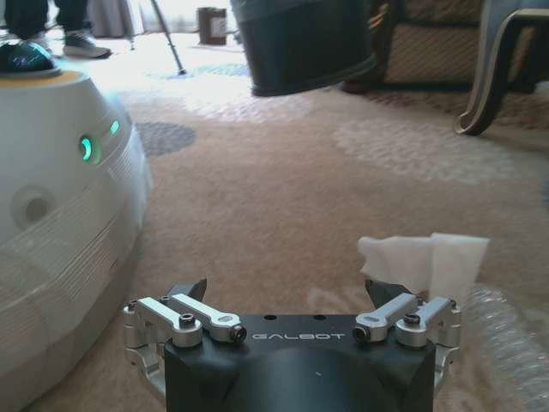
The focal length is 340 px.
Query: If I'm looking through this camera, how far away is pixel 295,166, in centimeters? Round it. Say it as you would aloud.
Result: Seventy-six centimetres
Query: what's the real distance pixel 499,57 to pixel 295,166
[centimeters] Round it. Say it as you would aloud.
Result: Sixty-four centimetres
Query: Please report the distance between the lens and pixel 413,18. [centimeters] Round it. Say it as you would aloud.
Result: One hundred twenty-seven centimetres
